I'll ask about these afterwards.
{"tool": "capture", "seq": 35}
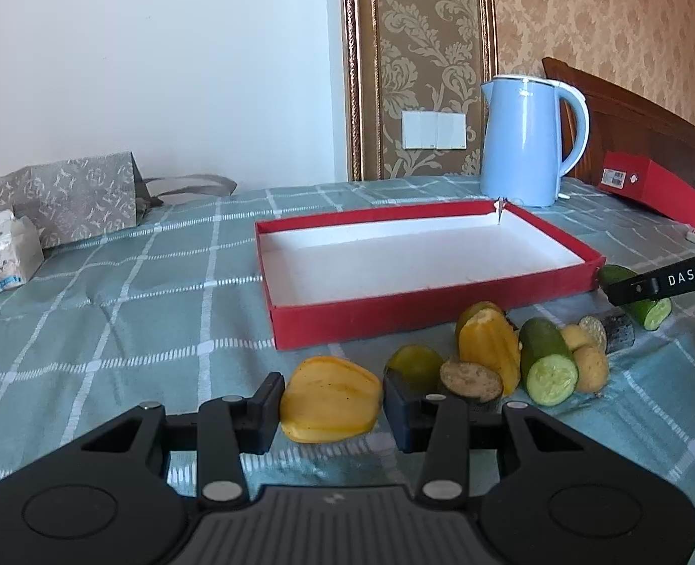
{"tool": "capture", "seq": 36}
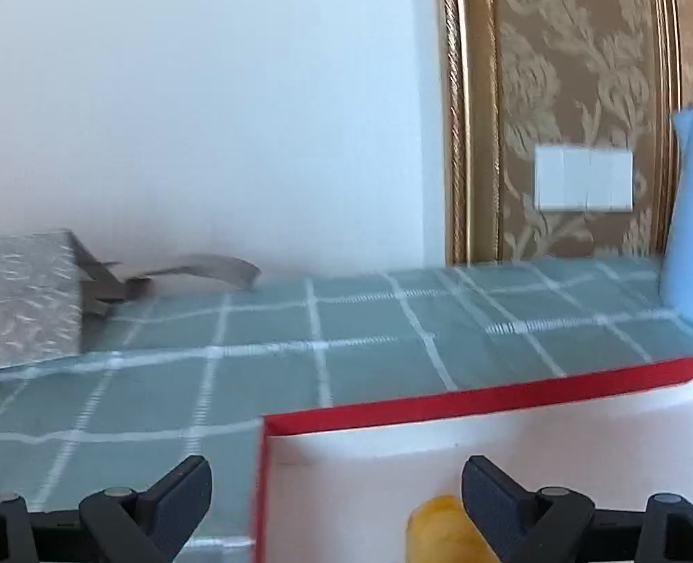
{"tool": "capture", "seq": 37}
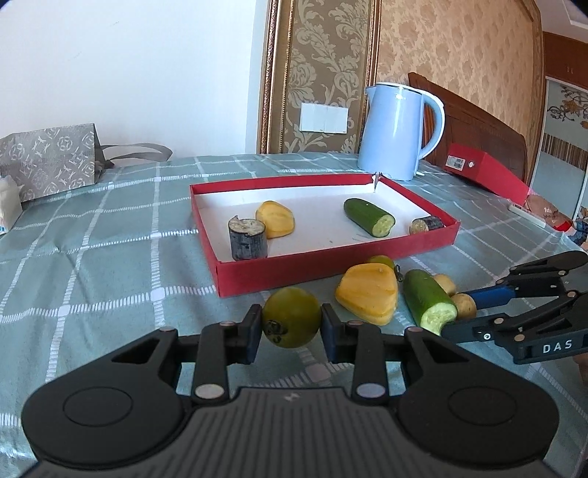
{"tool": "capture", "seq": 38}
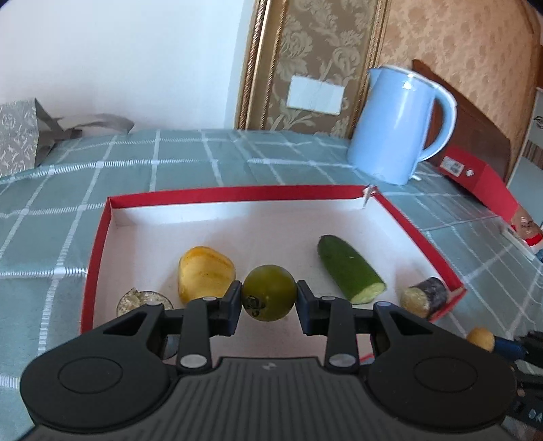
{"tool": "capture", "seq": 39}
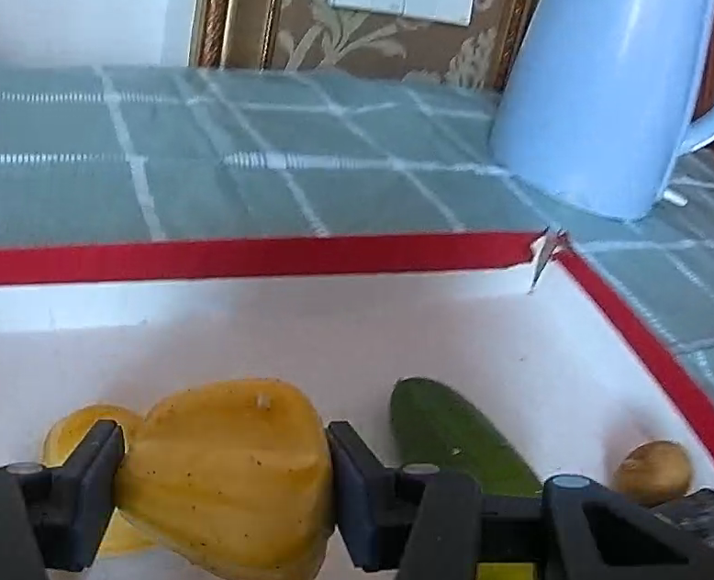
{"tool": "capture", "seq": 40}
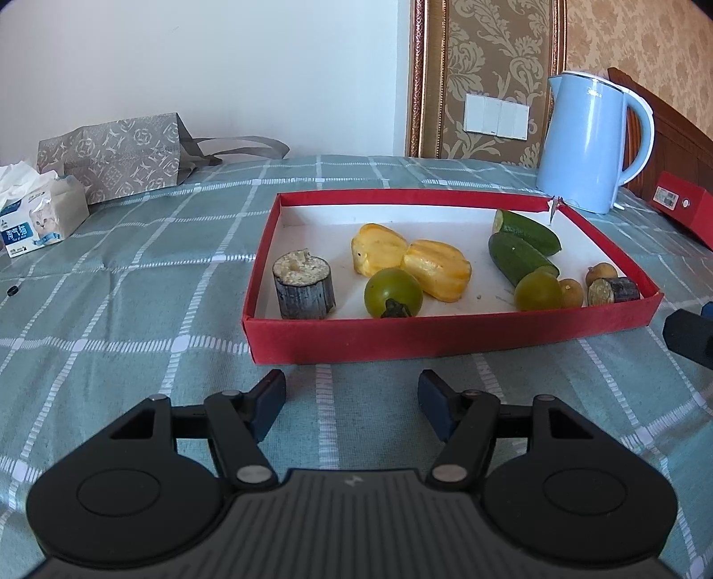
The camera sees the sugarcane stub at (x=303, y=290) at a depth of 186 mm.
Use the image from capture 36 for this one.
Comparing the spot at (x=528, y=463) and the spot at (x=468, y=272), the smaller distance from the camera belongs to the spot at (x=528, y=463).
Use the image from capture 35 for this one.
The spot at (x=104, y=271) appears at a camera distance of 370 mm.
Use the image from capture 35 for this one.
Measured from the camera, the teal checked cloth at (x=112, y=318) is 281 mm away.
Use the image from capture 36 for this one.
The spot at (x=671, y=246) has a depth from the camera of 480 mm.
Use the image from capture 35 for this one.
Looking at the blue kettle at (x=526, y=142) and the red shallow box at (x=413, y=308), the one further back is the blue kettle.
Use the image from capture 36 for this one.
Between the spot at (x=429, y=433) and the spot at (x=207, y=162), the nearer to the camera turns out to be the spot at (x=429, y=433).
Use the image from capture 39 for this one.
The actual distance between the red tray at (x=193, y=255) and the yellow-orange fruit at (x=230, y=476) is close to 154 mm.
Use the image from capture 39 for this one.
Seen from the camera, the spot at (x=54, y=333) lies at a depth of 240 mm.
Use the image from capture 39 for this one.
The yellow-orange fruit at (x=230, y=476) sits 120 mm from the camera.
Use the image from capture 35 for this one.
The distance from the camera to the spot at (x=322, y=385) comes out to 132 mm.
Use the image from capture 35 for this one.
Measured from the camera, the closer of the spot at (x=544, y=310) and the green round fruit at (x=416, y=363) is the green round fruit at (x=416, y=363).
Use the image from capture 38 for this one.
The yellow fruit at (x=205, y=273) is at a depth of 168 mm.
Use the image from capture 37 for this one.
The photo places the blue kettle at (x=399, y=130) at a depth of 567 mm.
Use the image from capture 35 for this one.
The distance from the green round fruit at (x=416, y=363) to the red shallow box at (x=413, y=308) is 71 mm.
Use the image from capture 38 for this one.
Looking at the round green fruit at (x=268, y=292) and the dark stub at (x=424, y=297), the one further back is the dark stub.
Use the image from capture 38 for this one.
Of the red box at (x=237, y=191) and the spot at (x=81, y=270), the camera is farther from the red box at (x=237, y=191).
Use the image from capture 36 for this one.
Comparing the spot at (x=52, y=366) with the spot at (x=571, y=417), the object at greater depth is the spot at (x=52, y=366).
